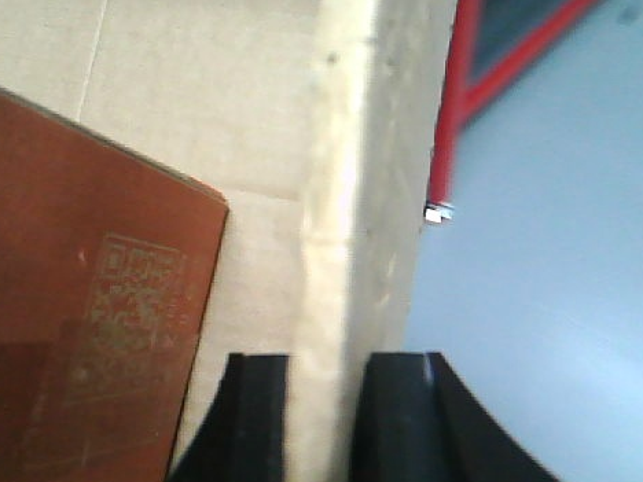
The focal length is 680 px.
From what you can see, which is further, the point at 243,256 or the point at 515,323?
the point at 515,323

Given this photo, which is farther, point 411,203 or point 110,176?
point 110,176

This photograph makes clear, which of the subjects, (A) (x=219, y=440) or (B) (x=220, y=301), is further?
(B) (x=220, y=301)

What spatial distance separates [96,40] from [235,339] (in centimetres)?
14.5

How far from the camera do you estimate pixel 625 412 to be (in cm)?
106.8

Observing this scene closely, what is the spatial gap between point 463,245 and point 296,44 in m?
0.85

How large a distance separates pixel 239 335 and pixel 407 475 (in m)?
0.19

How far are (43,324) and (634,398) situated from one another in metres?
1.07

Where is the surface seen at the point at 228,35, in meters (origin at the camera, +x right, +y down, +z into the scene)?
(-0.039, -0.087, 0.284)

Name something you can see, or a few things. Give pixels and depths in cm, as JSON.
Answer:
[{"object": "facing wall", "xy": [360, 116], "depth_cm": 10.5}, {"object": "box", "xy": [169, 46], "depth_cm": 28.9}]

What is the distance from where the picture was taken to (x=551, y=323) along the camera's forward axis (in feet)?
3.57

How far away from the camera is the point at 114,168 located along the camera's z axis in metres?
0.21

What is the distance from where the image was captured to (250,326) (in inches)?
10.78

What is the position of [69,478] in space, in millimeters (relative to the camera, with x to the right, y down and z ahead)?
(-79, 75, 219)

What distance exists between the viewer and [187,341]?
0.27 m

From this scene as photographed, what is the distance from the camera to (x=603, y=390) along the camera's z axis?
1072 mm

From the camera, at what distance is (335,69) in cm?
10.4

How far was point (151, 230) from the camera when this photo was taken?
234 mm
